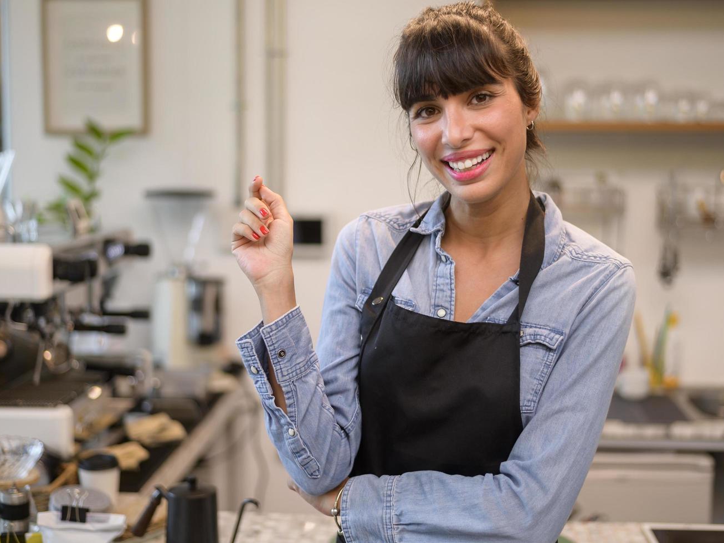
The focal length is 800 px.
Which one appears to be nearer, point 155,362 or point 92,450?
point 92,450

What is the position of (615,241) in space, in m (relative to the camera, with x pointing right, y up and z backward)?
(1.03, 0.12, -3.24)

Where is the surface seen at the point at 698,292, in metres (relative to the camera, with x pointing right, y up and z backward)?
(1.37, -0.09, -3.25)

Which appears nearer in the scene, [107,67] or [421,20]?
[421,20]

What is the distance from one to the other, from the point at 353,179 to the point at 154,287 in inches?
34.5

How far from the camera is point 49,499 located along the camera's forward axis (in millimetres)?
1760

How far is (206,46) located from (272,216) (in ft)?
6.93

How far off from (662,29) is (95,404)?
8.24 feet

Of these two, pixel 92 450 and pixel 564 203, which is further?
pixel 564 203

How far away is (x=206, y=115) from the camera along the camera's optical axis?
10.4 feet

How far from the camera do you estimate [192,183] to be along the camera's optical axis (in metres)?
3.22

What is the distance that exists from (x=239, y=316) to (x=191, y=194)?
21.2 inches

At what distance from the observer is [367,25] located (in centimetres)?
310

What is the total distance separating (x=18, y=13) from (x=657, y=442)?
2874 mm

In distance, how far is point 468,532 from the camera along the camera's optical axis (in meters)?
1.20

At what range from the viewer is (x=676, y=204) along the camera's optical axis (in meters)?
3.08

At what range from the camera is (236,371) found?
3.17 meters

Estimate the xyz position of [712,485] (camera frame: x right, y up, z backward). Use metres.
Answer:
(1.31, -0.80, -2.98)

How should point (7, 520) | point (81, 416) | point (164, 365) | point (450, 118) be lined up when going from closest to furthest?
point (450, 118) < point (7, 520) < point (81, 416) < point (164, 365)

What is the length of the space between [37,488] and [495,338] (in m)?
1.15

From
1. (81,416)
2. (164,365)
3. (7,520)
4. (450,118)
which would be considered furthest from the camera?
(164,365)

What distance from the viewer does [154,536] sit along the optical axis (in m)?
1.68

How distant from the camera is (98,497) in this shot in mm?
1616
